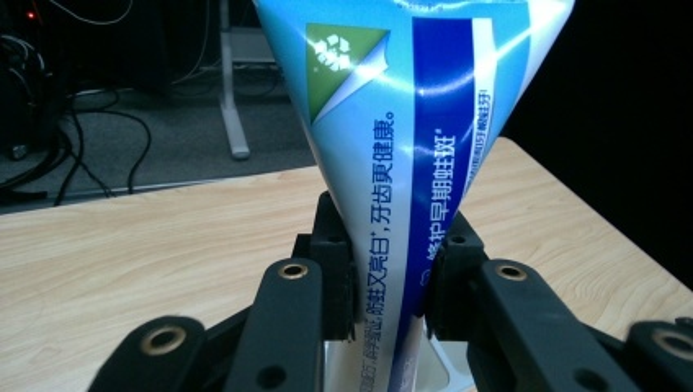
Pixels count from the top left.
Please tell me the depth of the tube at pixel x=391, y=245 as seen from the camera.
7.6 cm
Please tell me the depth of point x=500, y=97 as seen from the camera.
6.7 cm
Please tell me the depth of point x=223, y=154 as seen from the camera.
148.0 cm
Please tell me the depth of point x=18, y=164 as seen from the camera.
124.3 cm
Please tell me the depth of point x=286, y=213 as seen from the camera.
45.7 cm
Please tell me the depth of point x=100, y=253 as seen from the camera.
37.0 cm
